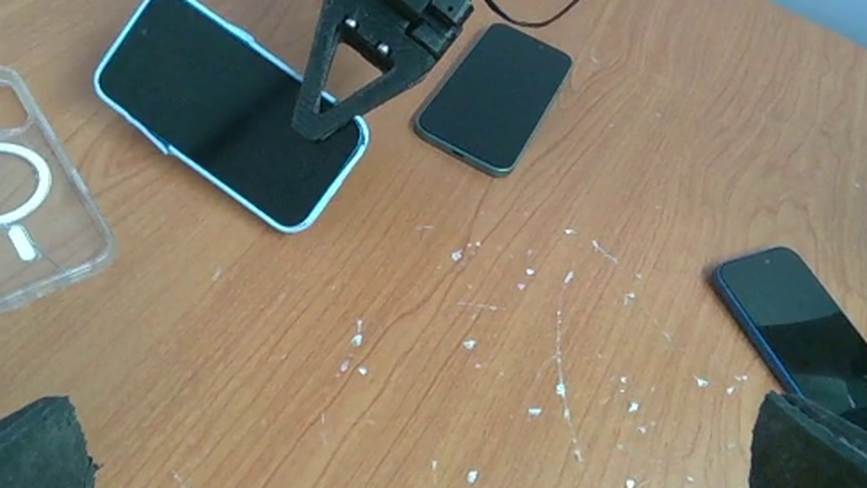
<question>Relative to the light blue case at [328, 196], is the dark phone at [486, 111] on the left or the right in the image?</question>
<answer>right</answer>
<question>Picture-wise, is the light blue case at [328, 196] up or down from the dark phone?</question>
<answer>down</answer>
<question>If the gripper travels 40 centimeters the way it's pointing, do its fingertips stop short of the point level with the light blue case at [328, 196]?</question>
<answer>no</answer>
